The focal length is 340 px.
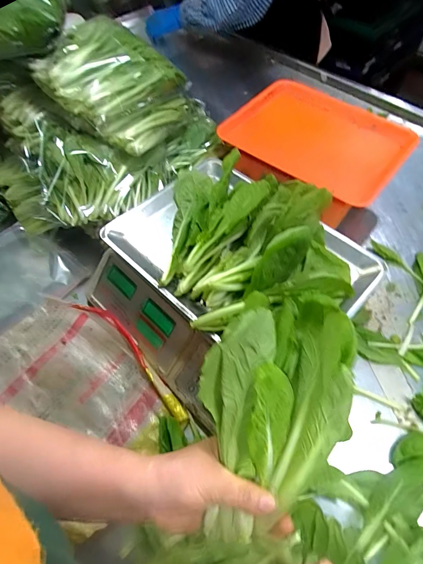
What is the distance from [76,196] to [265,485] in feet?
1.528

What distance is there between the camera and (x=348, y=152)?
72.4 centimetres

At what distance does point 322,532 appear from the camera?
1.276 ft

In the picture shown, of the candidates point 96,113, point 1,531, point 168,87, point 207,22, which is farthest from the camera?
point 207,22

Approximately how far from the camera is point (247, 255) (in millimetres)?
435

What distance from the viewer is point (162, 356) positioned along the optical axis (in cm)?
48.3

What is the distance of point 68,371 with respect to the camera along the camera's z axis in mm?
494

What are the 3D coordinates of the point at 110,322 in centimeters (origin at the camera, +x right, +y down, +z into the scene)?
(-15.2, 6.0, 51.2)

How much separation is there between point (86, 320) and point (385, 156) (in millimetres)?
657

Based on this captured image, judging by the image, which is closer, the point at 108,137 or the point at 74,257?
the point at 108,137

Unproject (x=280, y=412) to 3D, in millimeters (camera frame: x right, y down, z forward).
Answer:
(60, 114, 299)

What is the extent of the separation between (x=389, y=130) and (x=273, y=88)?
0.247m

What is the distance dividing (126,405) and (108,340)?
0.098m

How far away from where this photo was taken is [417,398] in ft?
1.560

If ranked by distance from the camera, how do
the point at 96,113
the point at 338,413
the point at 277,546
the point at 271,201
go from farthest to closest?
1. the point at 96,113
2. the point at 271,201
3. the point at 277,546
4. the point at 338,413

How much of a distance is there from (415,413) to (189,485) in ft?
1.180

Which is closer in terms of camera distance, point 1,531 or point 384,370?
point 1,531

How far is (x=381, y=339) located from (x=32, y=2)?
28.21 inches

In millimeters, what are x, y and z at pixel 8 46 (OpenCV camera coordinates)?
(-301, -348, 506)

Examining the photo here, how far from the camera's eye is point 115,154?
54.3cm

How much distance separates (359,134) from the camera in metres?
0.692

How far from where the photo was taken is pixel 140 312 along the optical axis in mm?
502

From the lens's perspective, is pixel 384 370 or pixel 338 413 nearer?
pixel 338 413
